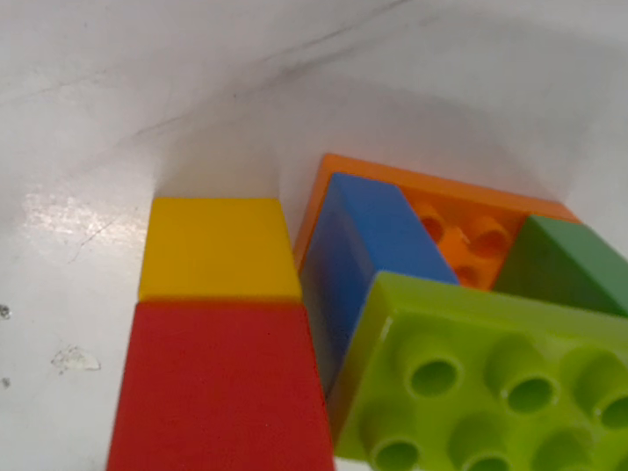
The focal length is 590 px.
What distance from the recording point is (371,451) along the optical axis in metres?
0.101

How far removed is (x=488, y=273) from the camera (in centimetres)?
15.5

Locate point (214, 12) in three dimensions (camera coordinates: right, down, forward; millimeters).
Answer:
(-22, -45, 123)

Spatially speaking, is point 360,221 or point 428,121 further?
point 428,121

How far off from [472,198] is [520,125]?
19 millimetres

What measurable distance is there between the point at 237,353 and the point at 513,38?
0.300ft

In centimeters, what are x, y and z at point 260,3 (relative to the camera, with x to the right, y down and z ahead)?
(-1.2, -4.7, 12.4)

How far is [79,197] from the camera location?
5.36 inches

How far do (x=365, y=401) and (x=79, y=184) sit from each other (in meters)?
0.081

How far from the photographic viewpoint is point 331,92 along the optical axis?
0.136m

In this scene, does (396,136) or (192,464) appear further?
(396,136)

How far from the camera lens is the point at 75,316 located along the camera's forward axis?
152 millimetres

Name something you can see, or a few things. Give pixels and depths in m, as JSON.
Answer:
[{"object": "lime plate", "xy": [543, 400], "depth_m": 0.103}, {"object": "red brick", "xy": [223, 407], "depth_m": 0.086}]

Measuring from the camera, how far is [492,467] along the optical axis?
0.110 m

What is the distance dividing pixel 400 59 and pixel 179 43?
49 millimetres

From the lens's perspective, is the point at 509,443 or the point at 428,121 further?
the point at 428,121

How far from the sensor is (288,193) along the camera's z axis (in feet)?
0.477

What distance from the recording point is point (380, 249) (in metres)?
0.113
